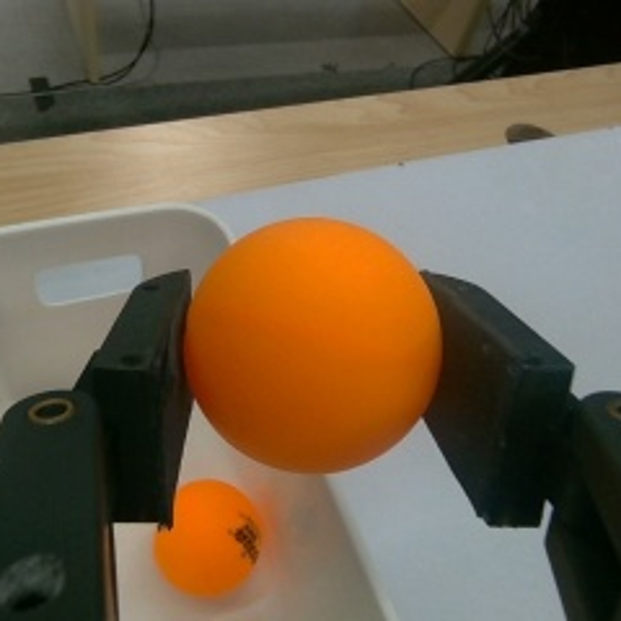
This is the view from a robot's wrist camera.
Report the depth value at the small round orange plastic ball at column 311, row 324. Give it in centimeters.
8.2 cm.
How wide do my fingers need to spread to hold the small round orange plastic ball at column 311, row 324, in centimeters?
4.0 cm.
